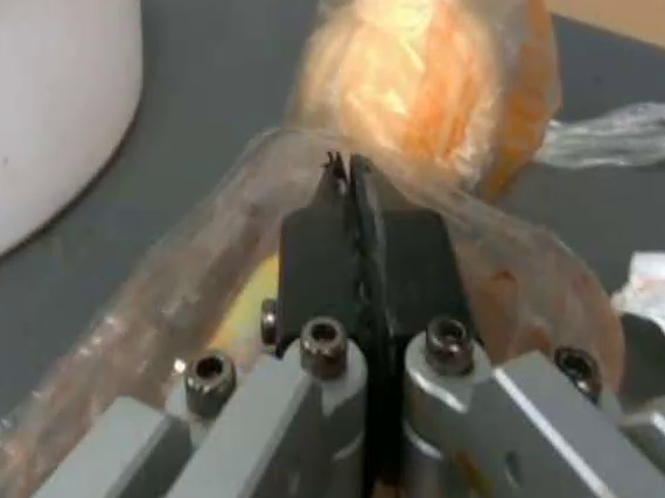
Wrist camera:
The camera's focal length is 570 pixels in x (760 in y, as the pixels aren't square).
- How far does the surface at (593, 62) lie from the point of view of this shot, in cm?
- 27.2 centimeters
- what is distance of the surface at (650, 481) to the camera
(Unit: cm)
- 6.5 centimeters
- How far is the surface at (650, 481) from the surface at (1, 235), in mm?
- 199 millimeters
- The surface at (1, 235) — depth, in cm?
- 19.3 centimeters
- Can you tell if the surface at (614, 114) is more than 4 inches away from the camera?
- yep
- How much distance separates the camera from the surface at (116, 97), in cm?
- 22.2 centimeters
